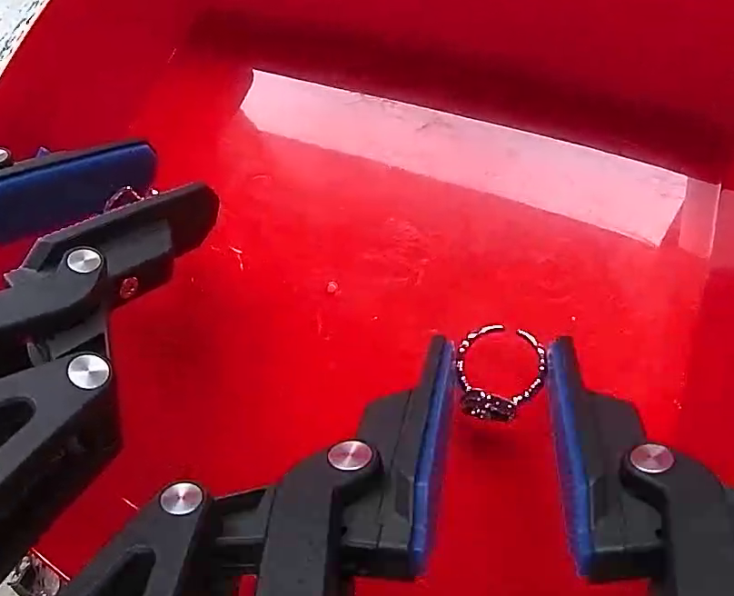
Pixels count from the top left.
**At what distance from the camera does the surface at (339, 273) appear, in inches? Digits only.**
6.2

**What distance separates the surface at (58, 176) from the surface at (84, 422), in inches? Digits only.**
2.9

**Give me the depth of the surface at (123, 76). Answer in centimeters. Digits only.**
17.4

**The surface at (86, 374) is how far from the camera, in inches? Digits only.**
3.2

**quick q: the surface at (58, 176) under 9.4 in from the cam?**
Yep.

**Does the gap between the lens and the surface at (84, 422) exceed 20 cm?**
Nope.

